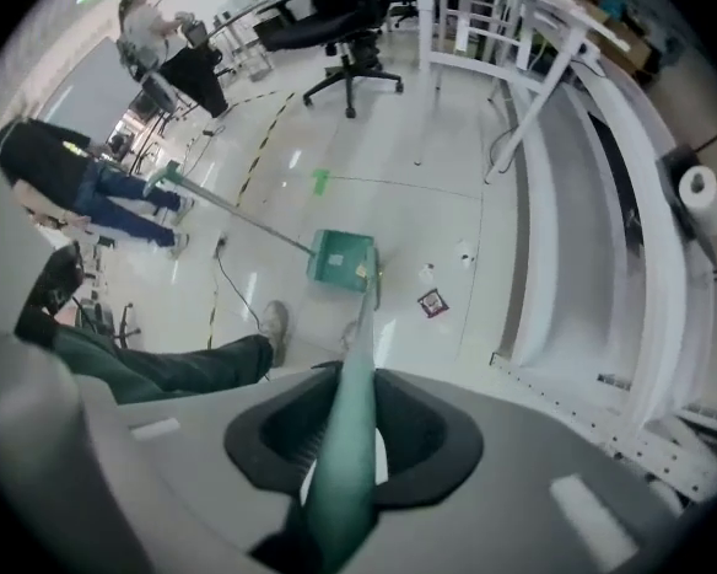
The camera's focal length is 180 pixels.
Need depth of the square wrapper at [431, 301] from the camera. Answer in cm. 70.7
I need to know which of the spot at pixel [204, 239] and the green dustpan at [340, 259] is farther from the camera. spot at pixel [204, 239]
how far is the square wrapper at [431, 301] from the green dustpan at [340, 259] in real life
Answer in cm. 42.2
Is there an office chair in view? Yes, there is a black office chair near the top.
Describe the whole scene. A gripper holds a green pole over a shiny, pale floor, with a green dustpan and a few bits of litter ahead. Two people are off to the left, and an office chair stands near the top. White furniture or equipment frames line the right side.
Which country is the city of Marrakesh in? Marrakesh is in Morocco.
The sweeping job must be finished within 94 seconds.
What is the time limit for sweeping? 94 seconds
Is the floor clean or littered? Littered with a few scraps
